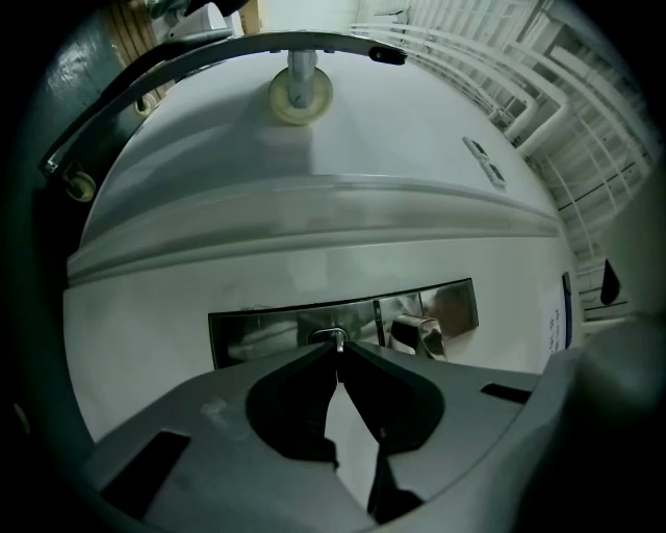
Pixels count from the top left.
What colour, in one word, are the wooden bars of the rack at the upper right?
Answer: White
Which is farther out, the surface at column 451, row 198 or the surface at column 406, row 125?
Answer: surface at column 406, row 125
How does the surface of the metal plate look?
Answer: It is smooth and shiny, with reflections on it.
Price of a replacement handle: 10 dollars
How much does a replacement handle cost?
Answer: 10 dollars
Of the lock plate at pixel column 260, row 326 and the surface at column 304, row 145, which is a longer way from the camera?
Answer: surface at column 304, row 145
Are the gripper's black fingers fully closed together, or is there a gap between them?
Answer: There is a gap between them
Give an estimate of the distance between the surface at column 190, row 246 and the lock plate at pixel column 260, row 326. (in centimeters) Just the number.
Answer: 14
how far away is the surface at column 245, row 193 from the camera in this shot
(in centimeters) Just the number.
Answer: 18
